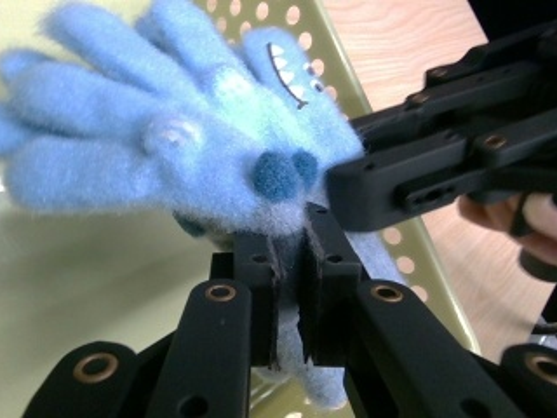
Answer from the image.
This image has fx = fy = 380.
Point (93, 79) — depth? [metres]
Depth: 0.075m.
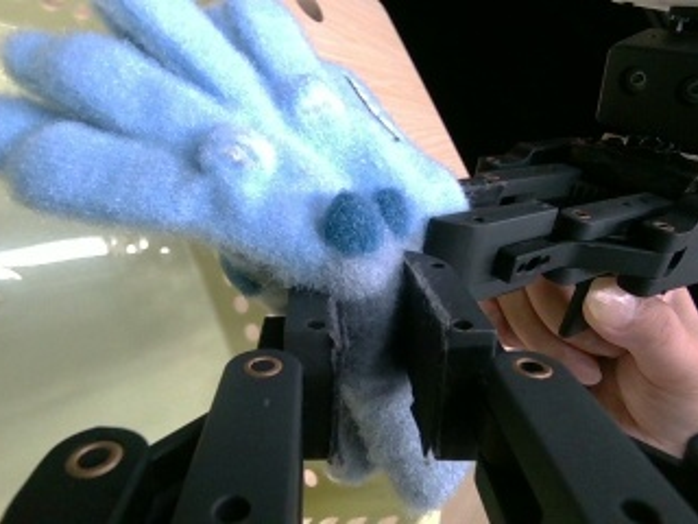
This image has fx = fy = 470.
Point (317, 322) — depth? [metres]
Depth: 0.079m.
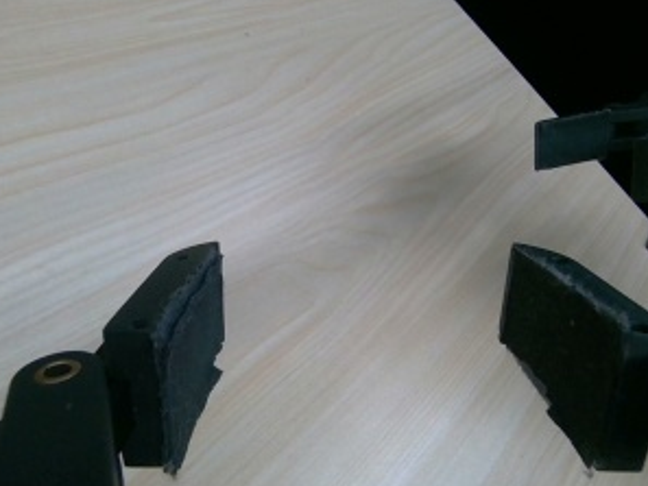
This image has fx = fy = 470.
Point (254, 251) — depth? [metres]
Depth: 0.238m.
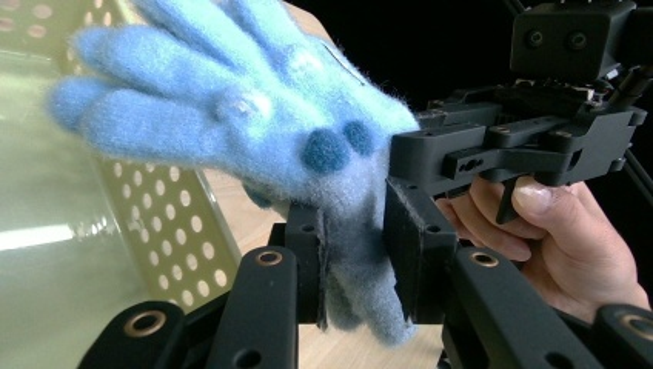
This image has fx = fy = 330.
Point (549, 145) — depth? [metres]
Depth: 0.126m.
